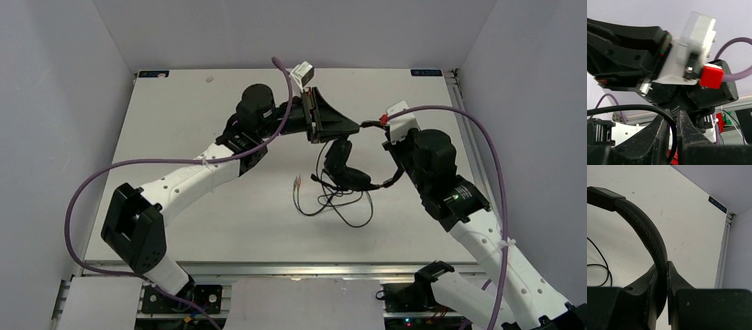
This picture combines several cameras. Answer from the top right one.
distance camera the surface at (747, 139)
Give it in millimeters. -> 764 millimeters
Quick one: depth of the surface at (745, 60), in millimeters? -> 681 millimeters
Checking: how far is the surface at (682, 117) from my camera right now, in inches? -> 4.8 inches
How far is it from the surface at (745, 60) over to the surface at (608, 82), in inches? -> 22.0 inches
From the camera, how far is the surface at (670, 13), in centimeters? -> 58.5 centimeters
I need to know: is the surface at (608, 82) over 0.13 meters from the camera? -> Yes
